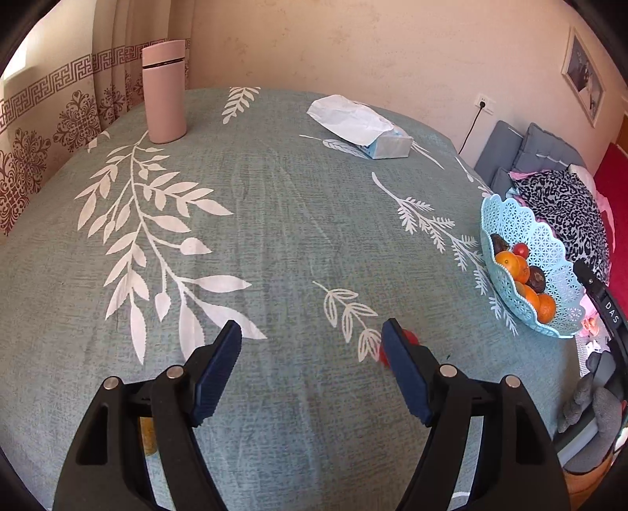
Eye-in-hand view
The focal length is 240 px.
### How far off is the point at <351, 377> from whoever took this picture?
Approximately 14.5 centimeters.

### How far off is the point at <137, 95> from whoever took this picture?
Approximately 44.2 centimeters.

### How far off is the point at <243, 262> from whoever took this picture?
Approximately 18.7 centimeters.

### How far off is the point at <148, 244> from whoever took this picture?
Approximately 17.7 centimeters.

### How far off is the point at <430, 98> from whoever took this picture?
Approximately 91.8 centimeters.

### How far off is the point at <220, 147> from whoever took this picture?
Approximately 28.5 centimeters.

